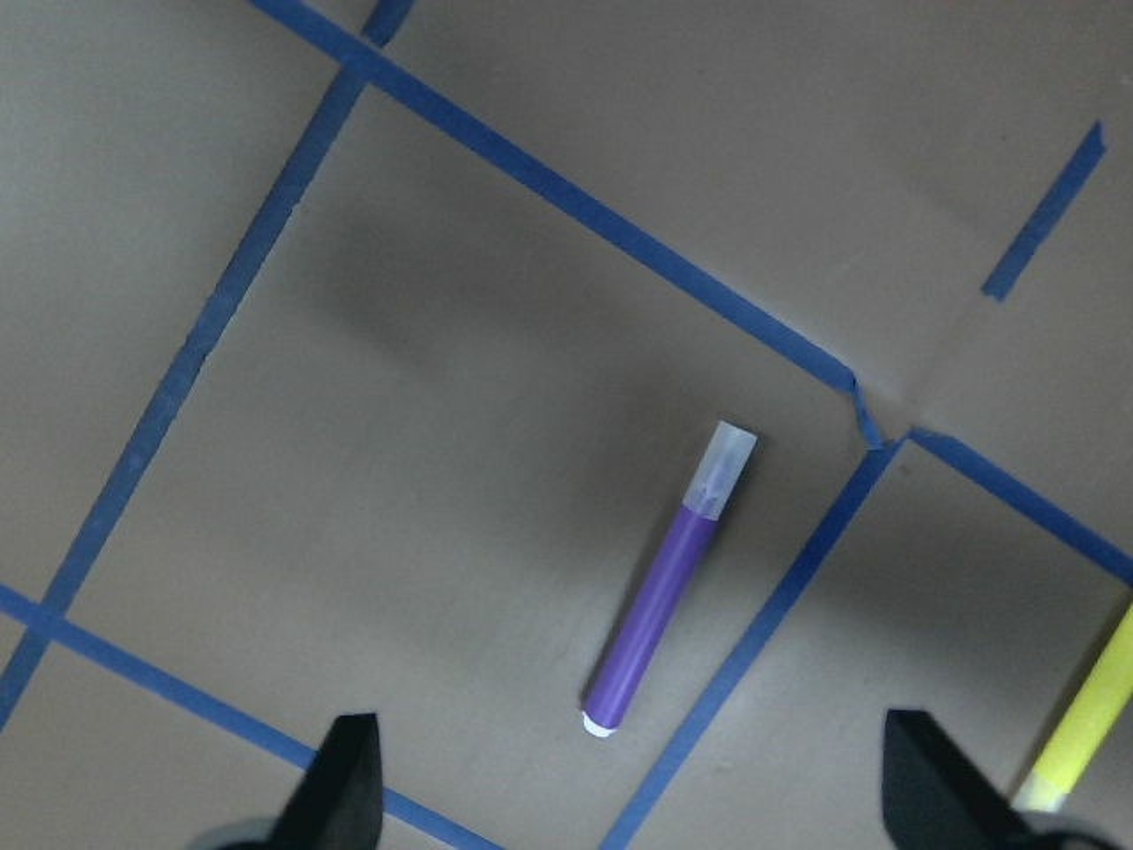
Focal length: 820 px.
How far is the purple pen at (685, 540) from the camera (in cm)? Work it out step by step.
Physical span ≈ 13.3 cm
Edge pixels: (592, 734), (739, 429)
Apparent span = √((739 - 592)² + (734 - 429)²) = 339 px
Depth = focal length × physical span / apparent span = 820 × 13.3 / 339 = 32.2 cm
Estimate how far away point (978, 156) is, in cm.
30.2
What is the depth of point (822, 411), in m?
0.315
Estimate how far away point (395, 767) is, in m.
0.330
